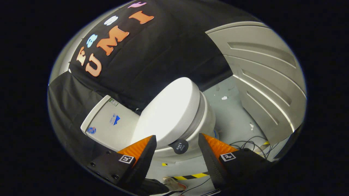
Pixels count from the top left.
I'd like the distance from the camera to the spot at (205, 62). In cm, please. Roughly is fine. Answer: 96 cm
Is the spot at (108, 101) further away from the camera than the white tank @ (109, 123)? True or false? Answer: true
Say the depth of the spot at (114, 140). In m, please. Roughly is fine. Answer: 0.34 m
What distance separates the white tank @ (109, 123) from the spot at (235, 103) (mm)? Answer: 973 mm
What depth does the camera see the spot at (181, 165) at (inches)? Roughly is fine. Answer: 19 in
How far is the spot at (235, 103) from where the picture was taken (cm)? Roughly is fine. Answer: 66 cm
